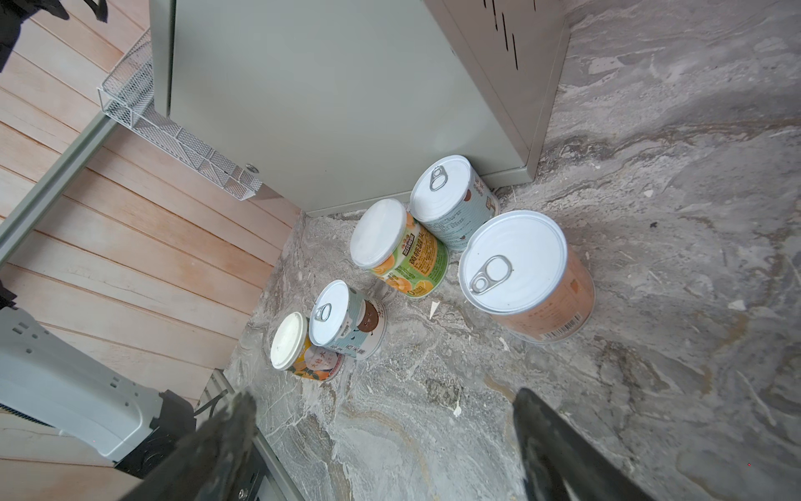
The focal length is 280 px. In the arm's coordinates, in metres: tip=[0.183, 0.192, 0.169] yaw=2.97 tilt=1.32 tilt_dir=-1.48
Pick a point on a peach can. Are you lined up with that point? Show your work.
Peach can: pixel (524, 277)
Spot straight below the gripper: (553, 457)
Error right in the picture ~ 0.037 m (measured parallel to the ground, though from here the point appears left of the landing spot)
Error up in the picture ~ 0.083 m
Picture right, in the arm's axes = (cos(yaw), sin(yaw)) = (cos(2.97), sin(2.97)) = (-0.985, 0.171)
Picture up, in the arm's axes = (-sin(yaw), cos(yaw)) = (-0.171, -0.985)
Move = error right * picture right + error up * picture up = 0.037 * (-0.985, 0.171) + 0.083 * (-0.171, -0.985) = (-0.051, -0.075) m
New position = tip + move = (0.183, 0.192) + (-0.051, -0.075) = (0.132, 0.117) m
Length of the move = sqrt((-0.051)**2 + (-0.075)**2) = 0.091 m
Lined up (within 0.02 m)? 0.091 >= 0.02, so no
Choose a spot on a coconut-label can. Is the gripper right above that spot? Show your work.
Coconut-label can: pixel (452, 202)
Spot straight below the gripper: (553, 457)
Error right in the picture ~ 0.003 m
Error up in the picture ~ 0.180 m
Picture right, in the arm's axes = (cos(yaw), sin(yaw)) = (cos(2.97), sin(2.97)) = (-0.985, 0.171)
Picture up, in the arm's axes = (-sin(yaw), cos(yaw)) = (-0.171, -0.985)
Move = error right * picture right + error up * picture up = 0.003 * (-0.985, 0.171) + 0.180 * (-0.171, -0.985) = (-0.034, -0.177) m
New position = tip + move = (0.183, 0.192) + (-0.034, -0.177) = (0.149, 0.015) m
Length of the move = sqrt((-0.034)**2 + (-0.177)**2) = 0.180 m
Lined up (within 0.02 m)? 0.180 >= 0.02, so no
